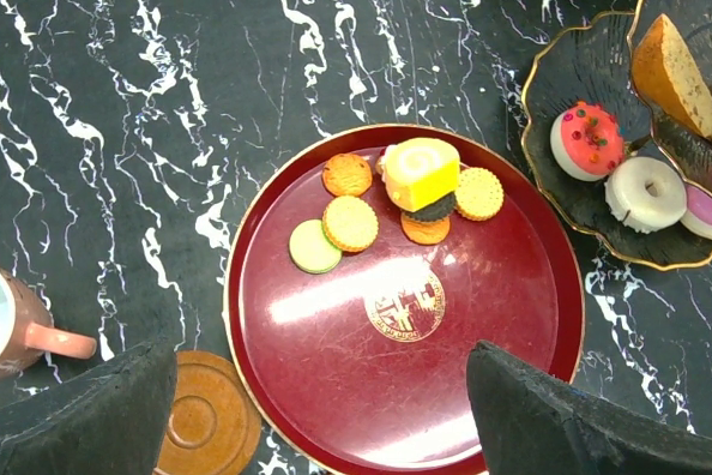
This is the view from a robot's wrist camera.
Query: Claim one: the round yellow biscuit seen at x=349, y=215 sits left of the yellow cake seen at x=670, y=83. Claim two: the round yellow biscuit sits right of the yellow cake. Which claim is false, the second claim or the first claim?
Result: The second claim.
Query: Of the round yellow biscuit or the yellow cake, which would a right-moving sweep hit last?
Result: The yellow cake.
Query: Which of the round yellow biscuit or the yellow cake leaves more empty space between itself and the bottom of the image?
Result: The yellow cake.
